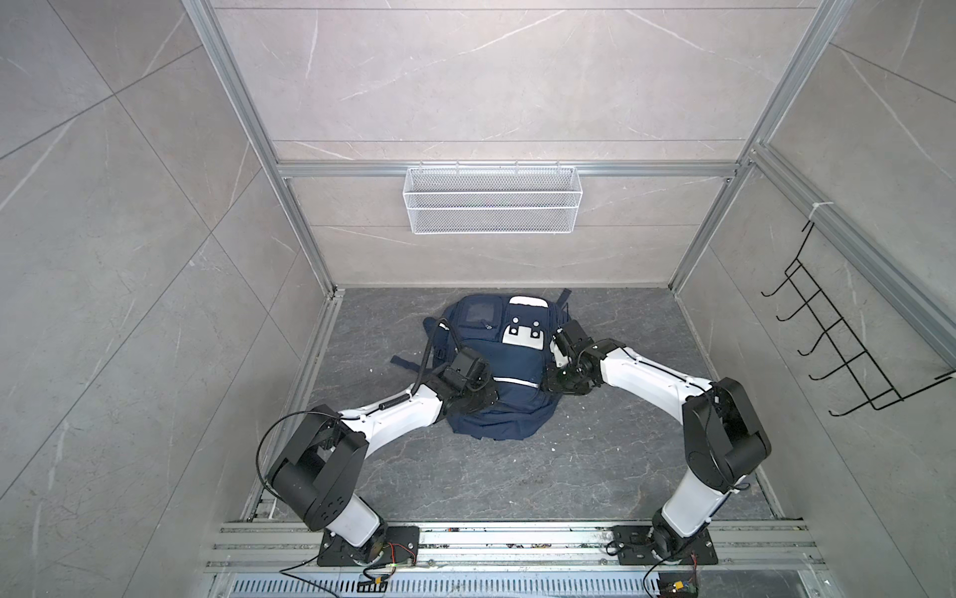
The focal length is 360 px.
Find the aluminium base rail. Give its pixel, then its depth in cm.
(236, 561), 74.5 cm
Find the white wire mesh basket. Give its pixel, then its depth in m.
(532, 204), 0.897 m
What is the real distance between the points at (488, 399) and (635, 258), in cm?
72.8
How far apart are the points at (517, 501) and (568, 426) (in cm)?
22.4
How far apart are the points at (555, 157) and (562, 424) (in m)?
0.681
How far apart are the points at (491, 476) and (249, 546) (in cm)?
52.9
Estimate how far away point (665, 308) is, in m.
1.186
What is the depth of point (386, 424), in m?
0.516
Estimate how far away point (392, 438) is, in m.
0.554
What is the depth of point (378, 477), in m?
0.845
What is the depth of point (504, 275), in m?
1.242
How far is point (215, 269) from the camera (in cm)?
75.1
